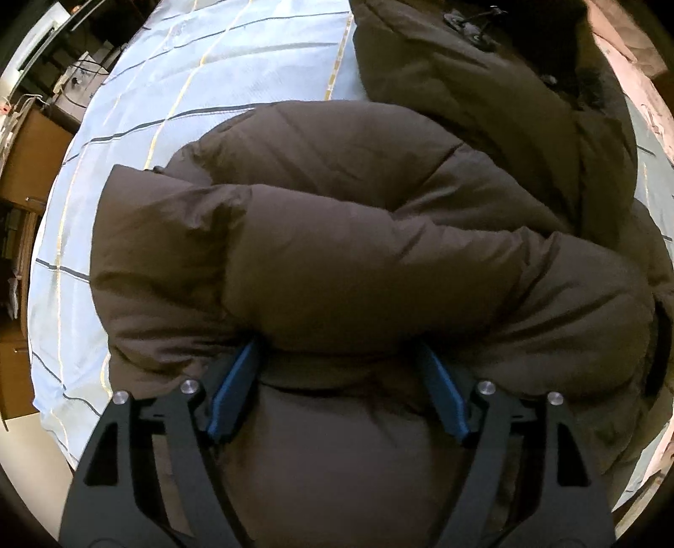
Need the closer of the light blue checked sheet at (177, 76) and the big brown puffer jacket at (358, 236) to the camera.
The big brown puffer jacket is the nearer one.
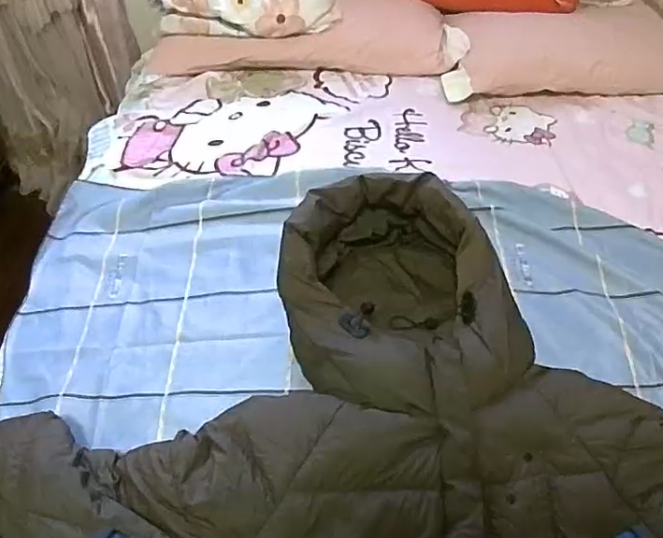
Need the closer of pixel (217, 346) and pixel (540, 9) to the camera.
Pixel (217, 346) is the nearer one.
